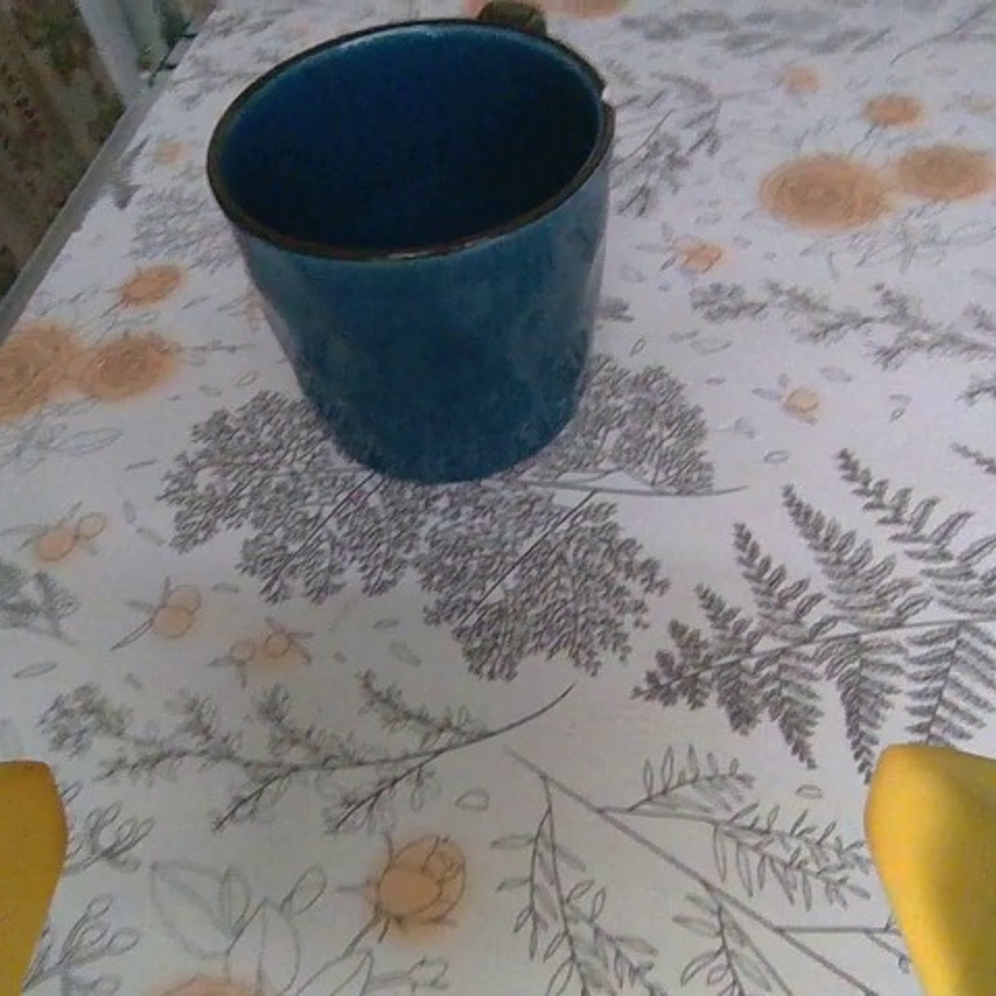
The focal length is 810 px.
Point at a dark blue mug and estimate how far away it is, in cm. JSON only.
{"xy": [409, 171], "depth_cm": 22.8}
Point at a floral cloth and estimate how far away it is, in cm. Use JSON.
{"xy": [538, 727], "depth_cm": 18.7}
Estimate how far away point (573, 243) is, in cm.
17.1
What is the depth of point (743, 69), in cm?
32.1
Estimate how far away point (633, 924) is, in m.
0.16
